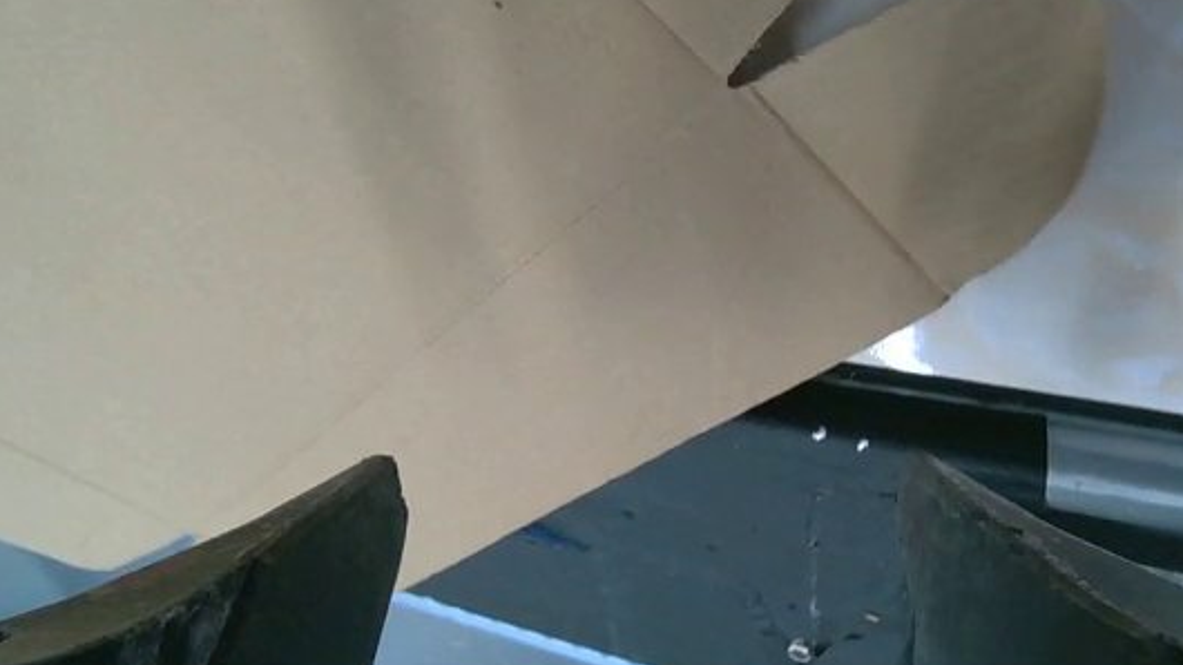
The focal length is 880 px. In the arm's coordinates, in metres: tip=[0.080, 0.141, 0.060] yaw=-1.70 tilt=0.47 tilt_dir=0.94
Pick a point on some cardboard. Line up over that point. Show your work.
Cardboard: pixel (349, 168)
Where the gripper would land: (755, 307)
Error right in the image ≈ -0.098 m
Error up in the image ≈ 0.017 m
Image right, in the arm's axes = (cos(yaw), sin(yaw)) = (cos(-1.70), sin(-1.70)) = (-0.129, -0.992)
Image up, in the arm's axes = (-sin(yaw), cos(yaw)) = (0.992, -0.129)
Move = error right × image right + error up × image up = -0.098 × (-0.129, -0.992) + 0.017 × (0.992, -0.129) = (0.030, 0.095) m
Target = tip + move = (0.080, 0.141) + (0.030, 0.095) = (0.110, 0.236) m
Distance to move = √(0.030² + 0.095²) = 0.100 m
Lined up before the move (within 0.02 m)? 0.100 ≥ 0.02, so no
